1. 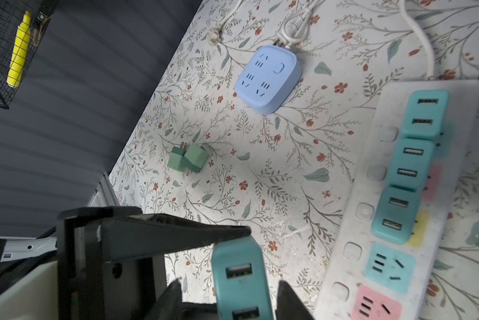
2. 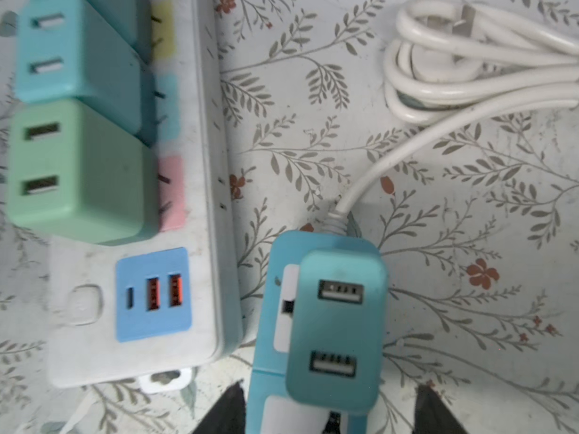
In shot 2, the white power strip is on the left.
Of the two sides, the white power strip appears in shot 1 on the right.
